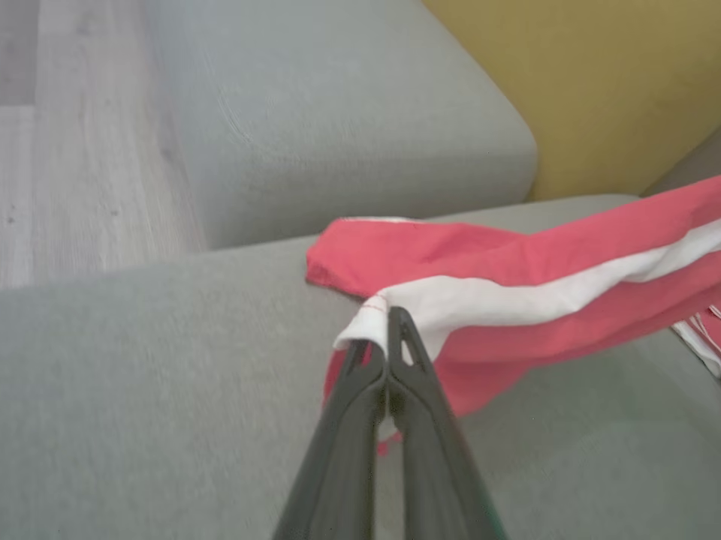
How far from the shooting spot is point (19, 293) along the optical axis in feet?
0.820

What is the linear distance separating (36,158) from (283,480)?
0.866 m

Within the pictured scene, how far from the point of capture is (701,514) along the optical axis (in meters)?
0.261

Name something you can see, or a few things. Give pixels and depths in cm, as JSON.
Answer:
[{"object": "big grey cushion", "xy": [325, 113], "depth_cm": 48.2}, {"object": "yellow cushion", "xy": [618, 82], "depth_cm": 57.2}, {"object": "sofa seat", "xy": [92, 389], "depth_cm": 21.8}, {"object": "red garment", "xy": [543, 254], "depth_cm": 18.6}]

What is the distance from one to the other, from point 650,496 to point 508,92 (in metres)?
0.736

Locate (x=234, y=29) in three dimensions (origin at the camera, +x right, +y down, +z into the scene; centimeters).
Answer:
(-17.7, -34.0, 53.7)

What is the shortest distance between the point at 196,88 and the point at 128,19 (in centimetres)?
89.4

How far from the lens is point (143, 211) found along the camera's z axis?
739mm

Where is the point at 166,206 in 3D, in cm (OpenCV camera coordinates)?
(-38.6, -12.6, 76.1)

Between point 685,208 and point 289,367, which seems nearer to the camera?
point 685,208

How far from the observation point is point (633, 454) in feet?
0.893

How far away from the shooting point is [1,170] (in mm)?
708

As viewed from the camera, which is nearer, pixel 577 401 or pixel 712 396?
pixel 577 401

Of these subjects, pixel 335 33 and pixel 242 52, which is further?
pixel 335 33

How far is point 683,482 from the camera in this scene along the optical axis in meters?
0.271

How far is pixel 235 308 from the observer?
0.274m

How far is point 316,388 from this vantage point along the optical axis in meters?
0.246

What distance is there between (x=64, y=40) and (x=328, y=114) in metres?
0.948
